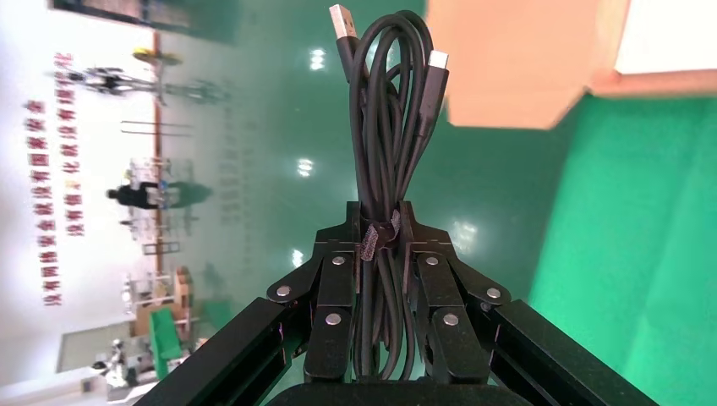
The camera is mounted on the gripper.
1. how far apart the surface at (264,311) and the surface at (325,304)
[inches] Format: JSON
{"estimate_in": 0.7}
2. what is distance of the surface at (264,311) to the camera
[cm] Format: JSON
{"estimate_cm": 9.9}
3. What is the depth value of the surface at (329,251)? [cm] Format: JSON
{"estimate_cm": 12.9}
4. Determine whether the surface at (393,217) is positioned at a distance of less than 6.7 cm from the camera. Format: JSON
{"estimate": false}
